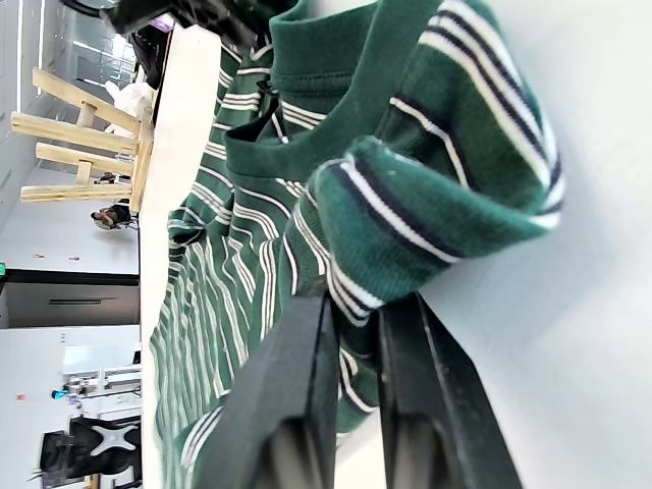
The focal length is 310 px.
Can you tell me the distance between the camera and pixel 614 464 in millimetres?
69

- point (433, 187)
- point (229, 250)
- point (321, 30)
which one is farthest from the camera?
point (229, 250)

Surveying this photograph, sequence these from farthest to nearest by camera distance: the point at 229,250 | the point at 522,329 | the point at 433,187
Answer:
the point at 229,250, the point at 522,329, the point at 433,187

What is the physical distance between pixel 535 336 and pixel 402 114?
6.8 cm

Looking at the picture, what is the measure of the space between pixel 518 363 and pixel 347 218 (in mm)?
63

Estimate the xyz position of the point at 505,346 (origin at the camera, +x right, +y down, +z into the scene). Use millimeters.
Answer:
(48, 24, 87)

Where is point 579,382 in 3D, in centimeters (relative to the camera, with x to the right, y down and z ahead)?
(6.0, 3.0, 7.6)

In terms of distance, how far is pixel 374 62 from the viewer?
0.105 meters

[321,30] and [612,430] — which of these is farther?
[321,30]

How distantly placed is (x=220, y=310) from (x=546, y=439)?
208mm

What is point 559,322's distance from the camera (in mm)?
79

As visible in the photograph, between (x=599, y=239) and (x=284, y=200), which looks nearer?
(x=599, y=239)

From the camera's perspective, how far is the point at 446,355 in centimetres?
6.0

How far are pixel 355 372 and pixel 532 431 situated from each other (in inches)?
1.93

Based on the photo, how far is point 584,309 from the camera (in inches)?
2.96

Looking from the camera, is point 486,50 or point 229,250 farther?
point 229,250

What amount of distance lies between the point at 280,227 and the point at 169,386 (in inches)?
12.67

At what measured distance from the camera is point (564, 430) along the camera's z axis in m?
0.077

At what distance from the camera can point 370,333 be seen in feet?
0.243

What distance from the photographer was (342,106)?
122 millimetres

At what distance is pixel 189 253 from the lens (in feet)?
1.020

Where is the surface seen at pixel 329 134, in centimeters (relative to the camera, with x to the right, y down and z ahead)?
(-0.3, -5.3, 13.0)

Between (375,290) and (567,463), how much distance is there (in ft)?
0.217
